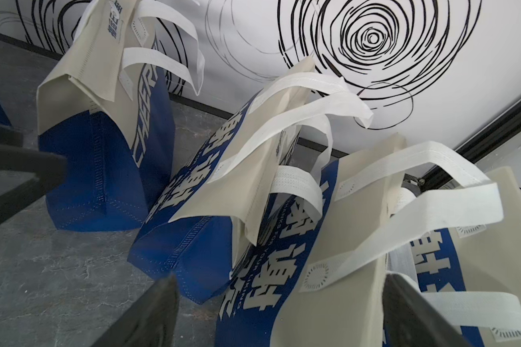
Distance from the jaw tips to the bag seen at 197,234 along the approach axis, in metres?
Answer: about 0.150 m
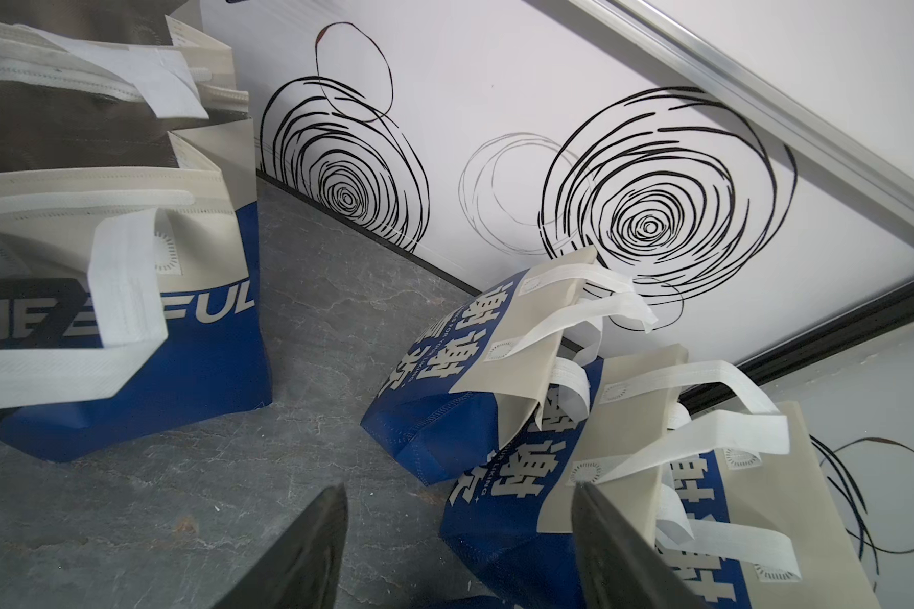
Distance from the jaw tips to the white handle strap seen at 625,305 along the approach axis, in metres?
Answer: about 0.204 m
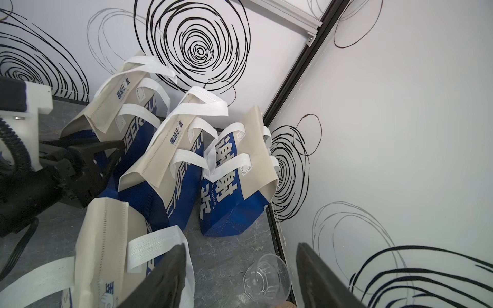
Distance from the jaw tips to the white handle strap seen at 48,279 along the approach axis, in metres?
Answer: about 0.026 m
